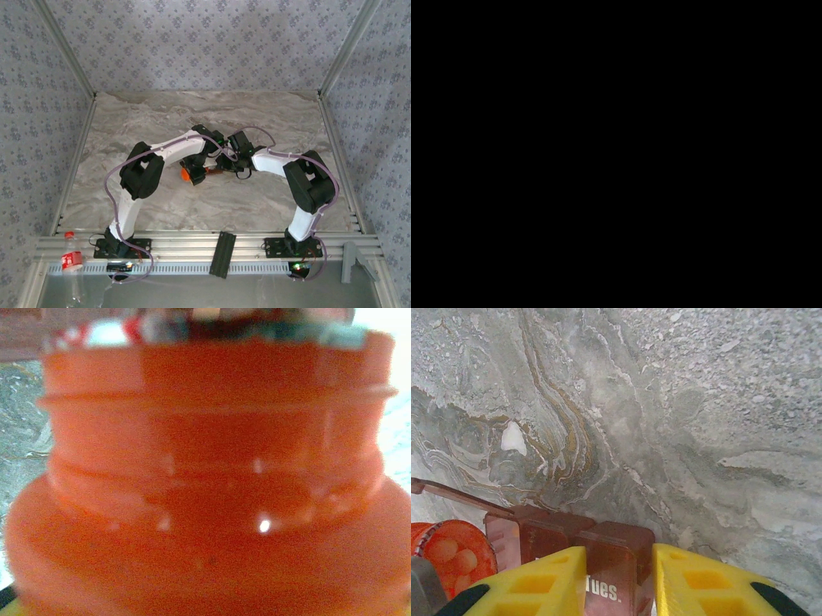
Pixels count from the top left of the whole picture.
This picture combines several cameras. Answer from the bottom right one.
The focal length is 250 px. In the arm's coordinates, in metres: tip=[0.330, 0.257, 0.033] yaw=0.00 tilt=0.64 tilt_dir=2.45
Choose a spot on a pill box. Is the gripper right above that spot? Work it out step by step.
Pill box: at (549, 533)
Spot straight below the gripper: (620, 557)
Offset right in the image ≈ -0.031 m
Offset up in the image ≈ 0.006 m
Image right, in the arm's axes = (cos(yaw), sin(yaw)) = (cos(0.00), sin(0.00)) = (1.000, 0.000)
Image up, in the arm's axes = (-sin(yaw), cos(yaw)) = (0.000, 1.000)
Move = offset right × image right + offset up × image up = -0.031 × (1.000, 0.000) + 0.006 × (0.000, 1.000) = (-0.031, 0.006) m
New position = tip + move = (0.330, 0.257) + (-0.031, 0.006) = (0.299, 0.263) m
Distance to move = √((-0.031)² + 0.006²) = 0.032 m
Lined up (within 0.02 m)? 0.032 ≥ 0.02, so no
